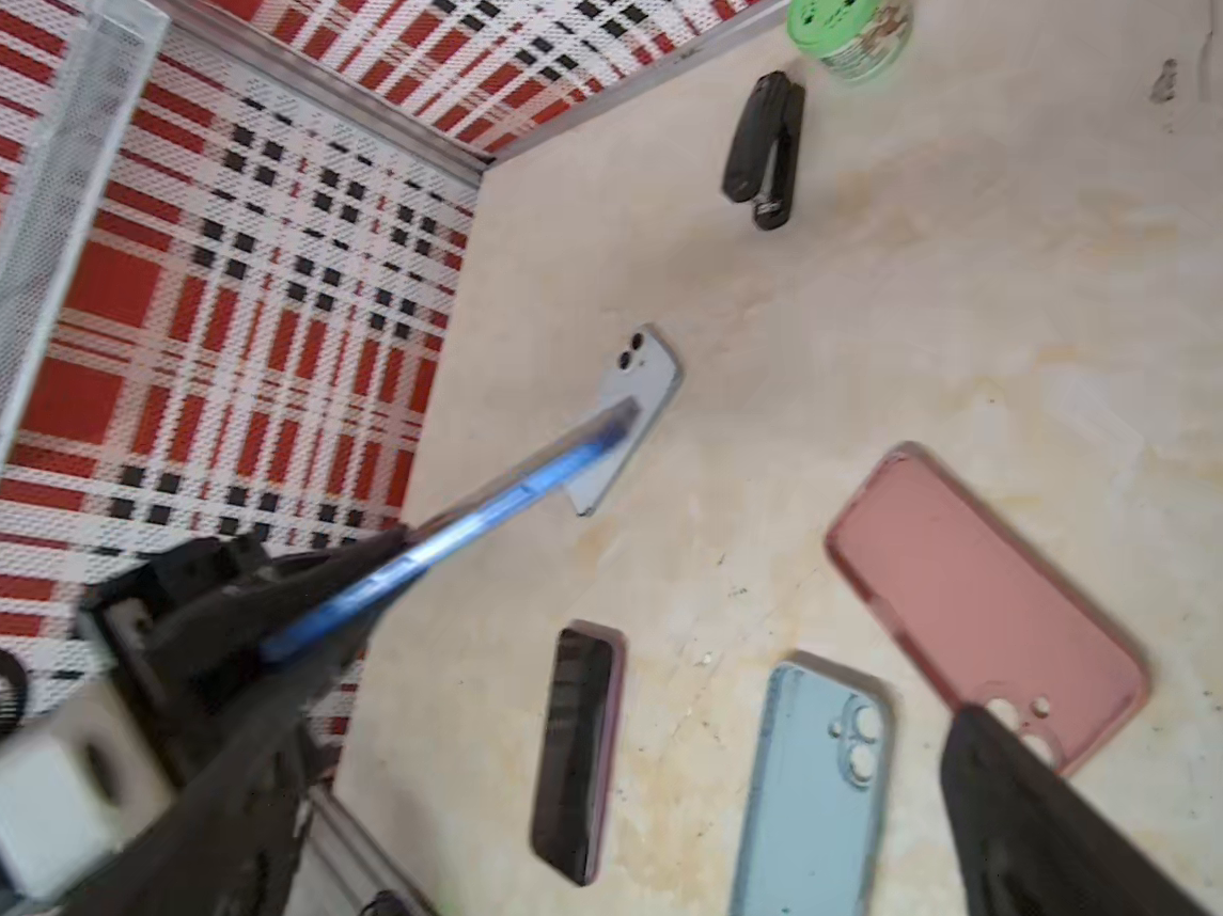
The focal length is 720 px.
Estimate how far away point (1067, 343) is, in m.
0.35
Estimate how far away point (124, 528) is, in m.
0.72
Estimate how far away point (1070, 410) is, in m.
0.34
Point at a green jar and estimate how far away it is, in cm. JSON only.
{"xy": [849, 17], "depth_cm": 45.8}
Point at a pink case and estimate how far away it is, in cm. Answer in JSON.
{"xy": [977, 610], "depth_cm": 34.9}
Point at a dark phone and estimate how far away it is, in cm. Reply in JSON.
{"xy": [571, 783], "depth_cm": 50.6}
